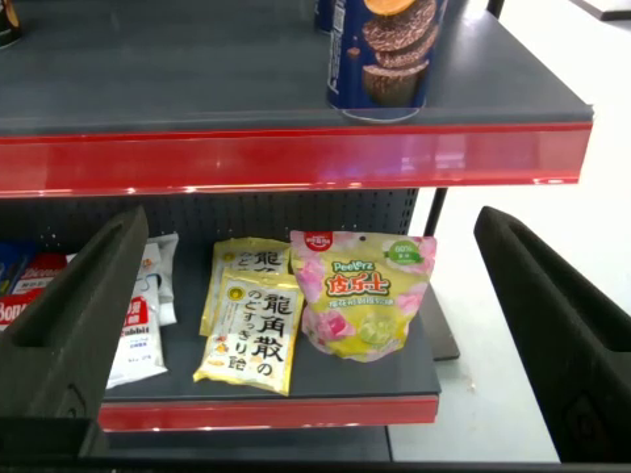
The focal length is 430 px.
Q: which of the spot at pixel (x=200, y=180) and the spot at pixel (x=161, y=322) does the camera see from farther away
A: the spot at pixel (x=161, y=322)
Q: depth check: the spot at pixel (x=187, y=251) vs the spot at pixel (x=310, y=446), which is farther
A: the spot at pixel (x=310, y=446)
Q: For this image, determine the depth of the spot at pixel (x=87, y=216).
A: around 718 mm
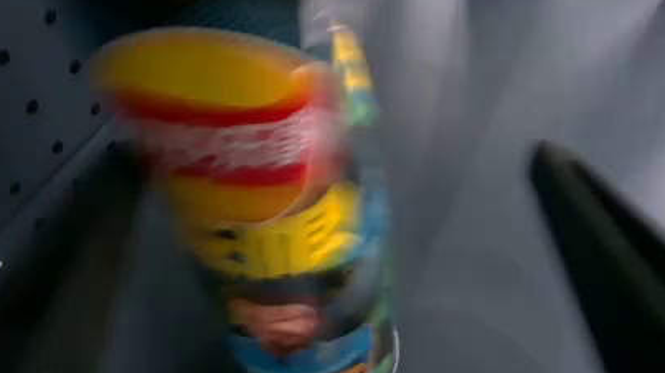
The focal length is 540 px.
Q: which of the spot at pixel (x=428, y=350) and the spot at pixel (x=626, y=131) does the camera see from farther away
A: the spot at pixel (x=626, y=131)
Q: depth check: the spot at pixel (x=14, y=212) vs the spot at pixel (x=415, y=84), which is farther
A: the spot at pixel (x=415, y=84)
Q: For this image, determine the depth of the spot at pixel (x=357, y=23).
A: around 365 mm
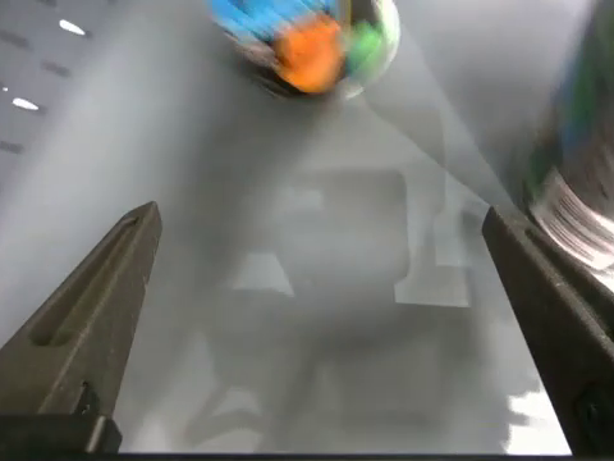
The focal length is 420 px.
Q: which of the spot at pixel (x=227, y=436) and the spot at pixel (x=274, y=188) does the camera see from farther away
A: the spot at pixel (x=274, y=188)
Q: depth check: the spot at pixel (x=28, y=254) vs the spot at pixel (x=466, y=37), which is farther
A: the spot at pixel (x=28, y=254)
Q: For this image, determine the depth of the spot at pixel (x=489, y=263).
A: around 136 mm
